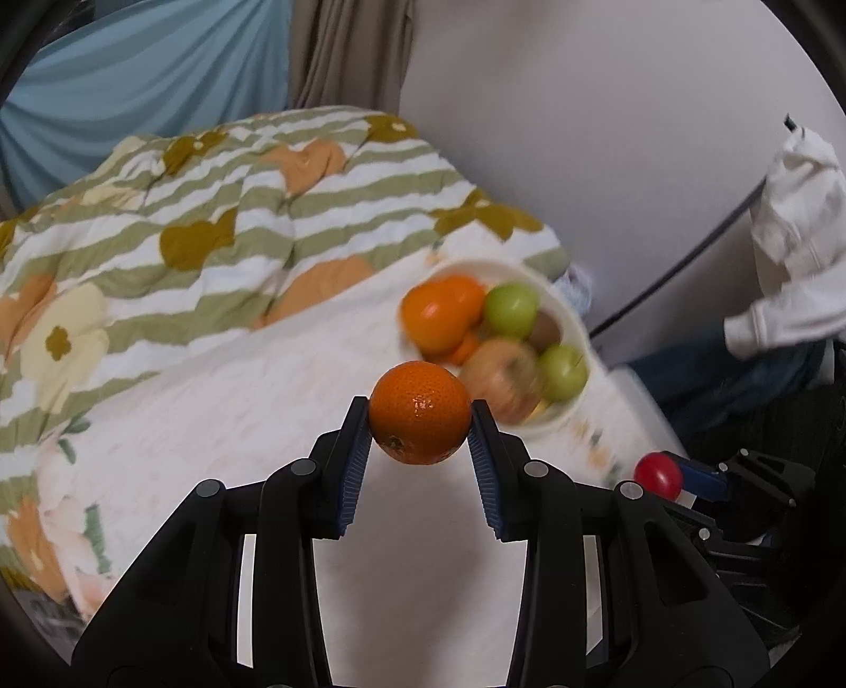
Operator: How wide is the tangerine @ (418, 402) where the fingers would close on it? Report lengths in mm. Tell me briefly.
Robot: Probably around 33 millimetres.
Operator: Which has the larger distance to the camera, the white fruit bowl or the tangerine @ (418, 402)? Tell me briefly.
Robot: I think the white fruit bowl.
Operator: How far would I have to move to get from the white fruit bowl @ (492, 273) to the tangerine @ (418, 402) in a straight line? Report lengths in mm. Tell me briefly.
Robot: 290 millimetres
